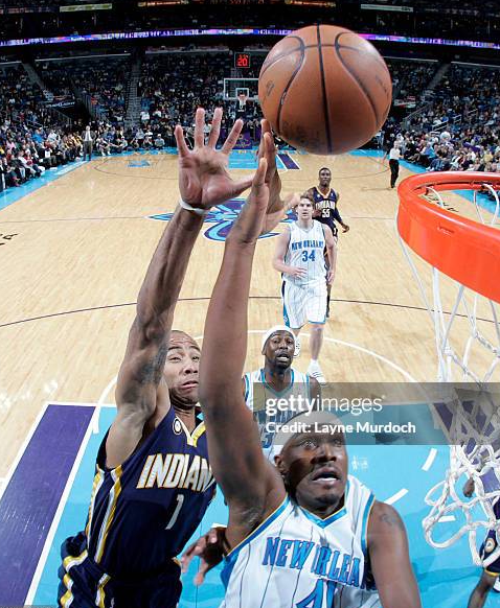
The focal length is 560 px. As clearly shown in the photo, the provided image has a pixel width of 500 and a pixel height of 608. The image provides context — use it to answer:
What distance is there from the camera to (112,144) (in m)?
23.4

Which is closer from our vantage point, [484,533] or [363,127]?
[363,127]

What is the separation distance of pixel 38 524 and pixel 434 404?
3538mm

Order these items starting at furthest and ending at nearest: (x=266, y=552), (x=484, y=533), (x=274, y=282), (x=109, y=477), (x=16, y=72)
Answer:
(x=16, y=72) > (x=274, y=282) > (x=484, y=533) > (x=109, y=477) > (x=266, y=552)

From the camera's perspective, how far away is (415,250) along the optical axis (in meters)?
2.67

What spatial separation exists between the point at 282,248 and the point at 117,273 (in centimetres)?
388

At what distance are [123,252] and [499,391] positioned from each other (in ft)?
22.4

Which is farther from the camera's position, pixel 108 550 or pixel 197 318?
pixel 197 318

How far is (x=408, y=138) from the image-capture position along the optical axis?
24253mm

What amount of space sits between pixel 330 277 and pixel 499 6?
33.0 metres

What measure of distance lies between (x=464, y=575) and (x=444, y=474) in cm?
94

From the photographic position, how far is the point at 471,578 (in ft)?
11.6

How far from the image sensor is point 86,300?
772 centimetres

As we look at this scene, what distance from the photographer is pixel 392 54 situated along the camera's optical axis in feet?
109

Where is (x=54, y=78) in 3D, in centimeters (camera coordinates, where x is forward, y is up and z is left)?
(3058, 1222, 1058)

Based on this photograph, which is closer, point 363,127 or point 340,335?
point 363,127

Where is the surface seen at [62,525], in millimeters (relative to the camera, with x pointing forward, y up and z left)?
(3866, -1531, 1293)

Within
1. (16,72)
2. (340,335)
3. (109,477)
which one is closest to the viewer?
(109,477)

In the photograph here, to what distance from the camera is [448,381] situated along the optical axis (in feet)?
16.6

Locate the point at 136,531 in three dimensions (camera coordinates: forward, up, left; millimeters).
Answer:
(2222, -901, 450)

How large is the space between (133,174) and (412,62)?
22.6m

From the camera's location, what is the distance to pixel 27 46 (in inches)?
1180

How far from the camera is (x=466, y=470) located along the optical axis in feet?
10.7
